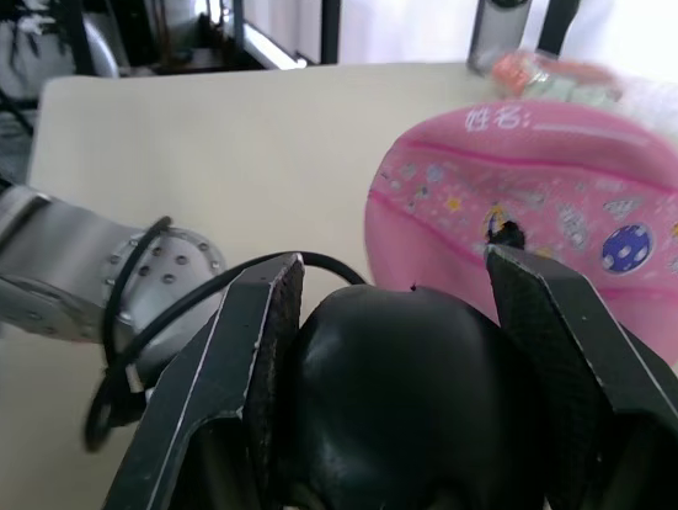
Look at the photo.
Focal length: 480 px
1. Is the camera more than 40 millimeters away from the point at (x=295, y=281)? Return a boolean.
True
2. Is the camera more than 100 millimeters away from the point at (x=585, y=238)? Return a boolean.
True
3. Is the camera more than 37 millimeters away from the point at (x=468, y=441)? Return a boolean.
True
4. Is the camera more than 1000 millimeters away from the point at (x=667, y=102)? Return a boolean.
False
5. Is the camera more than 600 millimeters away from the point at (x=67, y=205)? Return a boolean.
False
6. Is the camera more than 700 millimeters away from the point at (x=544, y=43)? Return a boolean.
True
